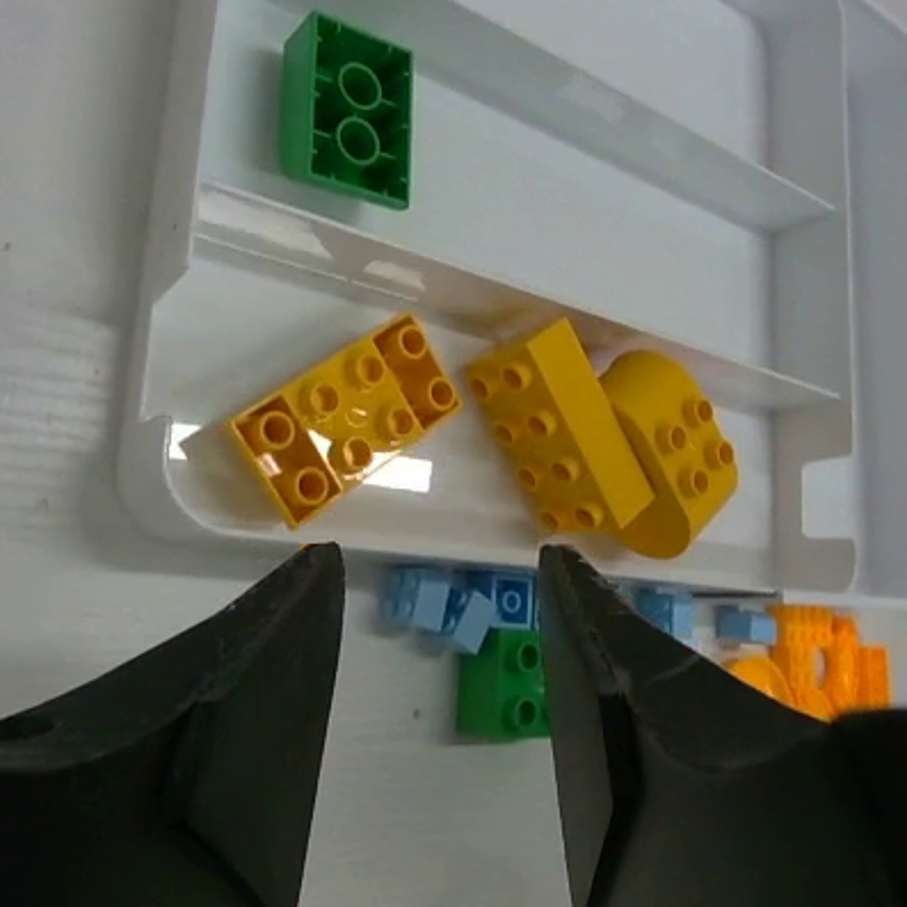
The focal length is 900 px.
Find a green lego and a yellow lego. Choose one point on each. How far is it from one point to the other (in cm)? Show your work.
Green lego: at (348, 81), depth ≈ 24.6 cm
Yellow lego: at (535, 384), depth ≈ 25.9 cm
Gap in the image plane ≈ 9.8 cm
Depth gap = 25.9 − 24.6 = 1.3 cm
Total distance = √(gap in the image plane² + depth gap²) = √(9.8² + 1.3²) = 9.9 cm
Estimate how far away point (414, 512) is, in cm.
26.2
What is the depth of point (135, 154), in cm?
22.6
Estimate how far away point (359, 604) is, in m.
0.252
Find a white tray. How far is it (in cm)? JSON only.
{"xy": [672, 149], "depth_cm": 32.1}
